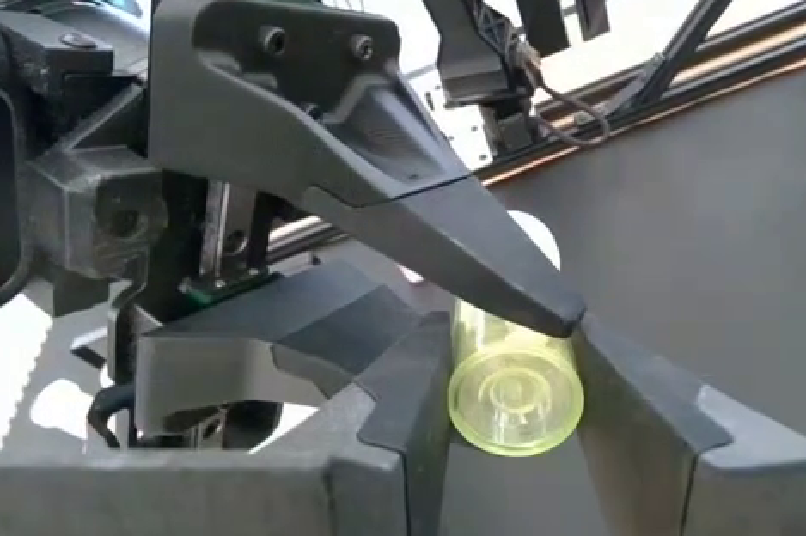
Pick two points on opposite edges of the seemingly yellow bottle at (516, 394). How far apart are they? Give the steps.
Physical size ~ 2.2 cm
Endpoints: (512, 456), (521, 327)
Size in the image = sqrt((521 - 512)**2 + (456 - 327)**2) = 129 px
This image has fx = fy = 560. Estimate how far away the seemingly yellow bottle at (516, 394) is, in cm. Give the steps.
Depth = focal length * physical size / size in the image = 560 * 2.2 / 129 = 9.6 cm
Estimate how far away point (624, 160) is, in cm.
56.6
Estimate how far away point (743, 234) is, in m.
0.470
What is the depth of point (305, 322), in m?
0.125
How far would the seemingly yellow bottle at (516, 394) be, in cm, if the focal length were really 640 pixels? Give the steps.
Depth = focal length * physical size / size in the image = 640 * 2.2 / 129 = 10.9 cm
